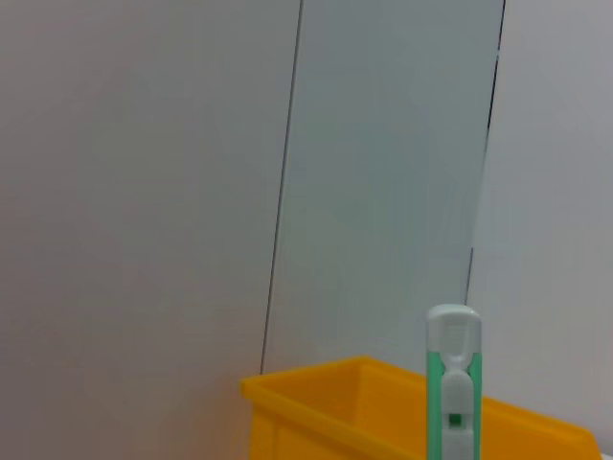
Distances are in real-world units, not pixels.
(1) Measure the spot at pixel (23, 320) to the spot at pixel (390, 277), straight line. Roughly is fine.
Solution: about 0.39 m
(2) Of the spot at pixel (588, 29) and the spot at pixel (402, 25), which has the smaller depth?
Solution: the spot at pixel (402, 25)
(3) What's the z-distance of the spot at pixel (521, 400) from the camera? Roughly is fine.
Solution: about 0.76 m
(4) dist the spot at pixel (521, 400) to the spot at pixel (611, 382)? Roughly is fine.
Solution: about 0.11 m
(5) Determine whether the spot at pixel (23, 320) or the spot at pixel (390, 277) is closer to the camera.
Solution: the spot at pixel (23, 320)
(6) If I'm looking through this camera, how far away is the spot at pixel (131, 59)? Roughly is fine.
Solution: about 0.35 m
